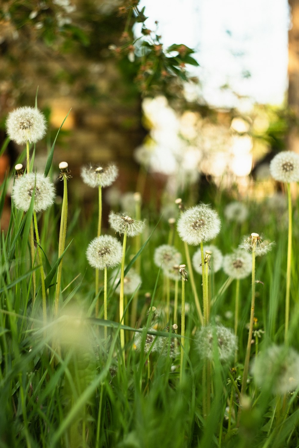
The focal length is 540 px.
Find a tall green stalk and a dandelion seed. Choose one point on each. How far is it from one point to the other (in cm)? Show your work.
Tall green stalk: at (288, 264), depth: about 59.5 cm
Dandelion seed: at (198, 224), depth: about 54.6 cm
Gap in the image plane: about 11.3 cm
Depth gap = 59.5 - 54.6 = 4.9 cm
Total distance = sqrt(gap in the image plane^2 + depth gap^2) = sqrt(11.3^2 + 4.9^2) = 12.3 cm
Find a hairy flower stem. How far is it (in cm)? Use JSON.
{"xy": [251, 328], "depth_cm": 53.7}
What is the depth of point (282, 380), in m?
0.49
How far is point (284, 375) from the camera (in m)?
0.49
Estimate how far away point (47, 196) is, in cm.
54.9
